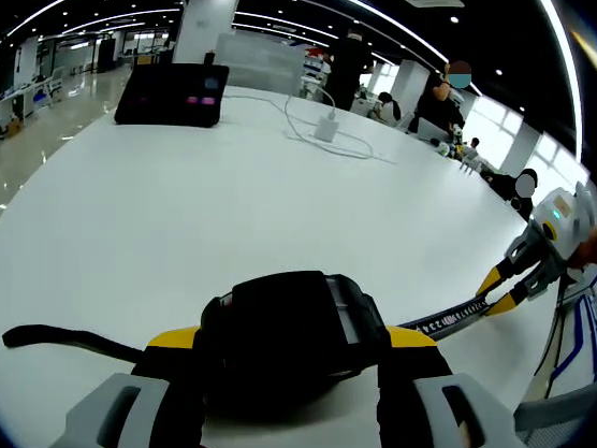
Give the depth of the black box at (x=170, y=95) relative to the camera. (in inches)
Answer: 13.5
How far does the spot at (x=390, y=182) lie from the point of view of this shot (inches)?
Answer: 16.9
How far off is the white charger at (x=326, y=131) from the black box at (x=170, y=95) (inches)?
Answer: 13.5
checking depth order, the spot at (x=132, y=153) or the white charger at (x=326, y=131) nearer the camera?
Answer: spot at (x=132, y=153)
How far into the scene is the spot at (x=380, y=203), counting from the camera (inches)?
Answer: 13.4
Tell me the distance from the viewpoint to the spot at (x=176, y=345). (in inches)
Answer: 3.1
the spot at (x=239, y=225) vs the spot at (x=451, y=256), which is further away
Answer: spot at (x=451, y=256)
